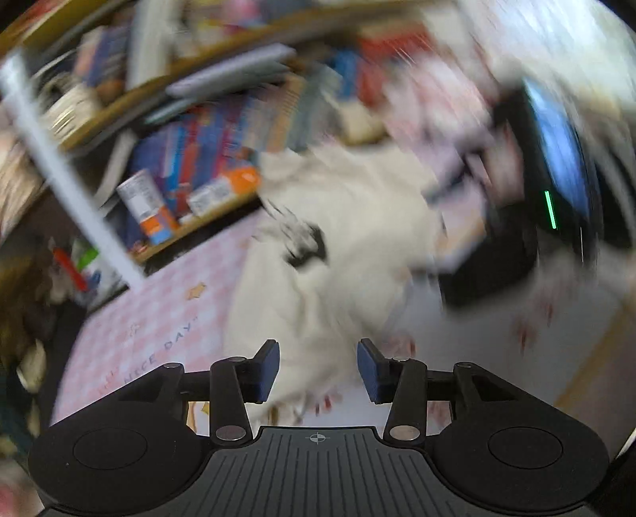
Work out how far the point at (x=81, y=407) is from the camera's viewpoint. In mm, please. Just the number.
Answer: 307
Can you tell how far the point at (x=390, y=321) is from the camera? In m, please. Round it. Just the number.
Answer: 0.25
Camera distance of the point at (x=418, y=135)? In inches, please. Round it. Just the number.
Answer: 20
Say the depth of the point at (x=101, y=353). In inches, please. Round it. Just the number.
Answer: 16
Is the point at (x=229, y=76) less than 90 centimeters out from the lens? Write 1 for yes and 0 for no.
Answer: 1
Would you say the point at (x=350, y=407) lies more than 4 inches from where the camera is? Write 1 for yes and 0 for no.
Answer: 1
